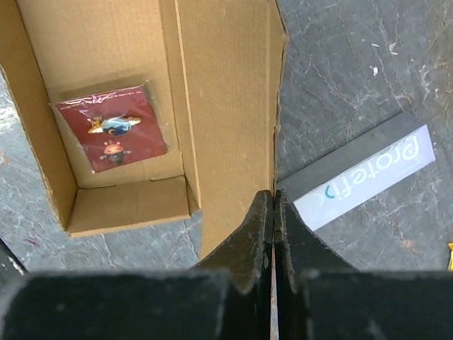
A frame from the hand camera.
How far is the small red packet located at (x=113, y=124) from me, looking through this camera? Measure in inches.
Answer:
It's roughly 11 inches from the lens.
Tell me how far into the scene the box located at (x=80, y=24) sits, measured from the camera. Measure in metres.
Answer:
Estimated at 0.26 metres.
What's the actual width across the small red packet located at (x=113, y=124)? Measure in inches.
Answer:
It measures about 2 inches.
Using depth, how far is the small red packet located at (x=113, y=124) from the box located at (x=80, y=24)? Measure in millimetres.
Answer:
About 73 millimetres, straight-line.
